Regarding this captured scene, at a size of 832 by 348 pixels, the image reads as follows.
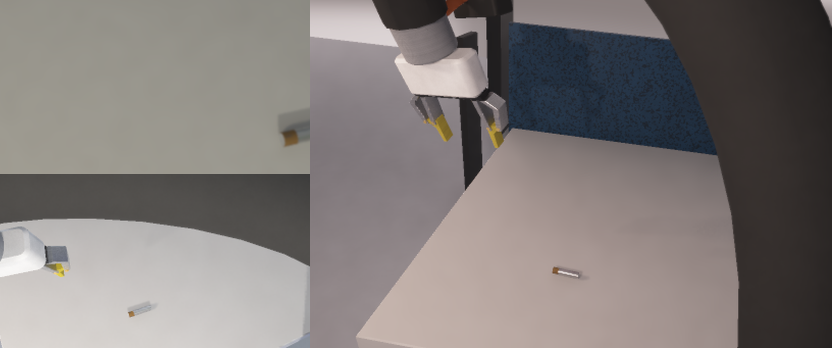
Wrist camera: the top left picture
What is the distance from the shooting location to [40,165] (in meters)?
0.371

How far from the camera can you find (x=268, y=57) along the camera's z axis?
0.393 m

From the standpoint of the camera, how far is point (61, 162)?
37.3 centimetres

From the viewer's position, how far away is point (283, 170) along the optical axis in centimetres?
38.7

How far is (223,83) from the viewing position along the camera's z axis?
38.8 cm

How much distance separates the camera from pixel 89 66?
14.96 inches

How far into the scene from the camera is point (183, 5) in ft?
1.280

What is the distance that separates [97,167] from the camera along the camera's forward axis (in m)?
0.375
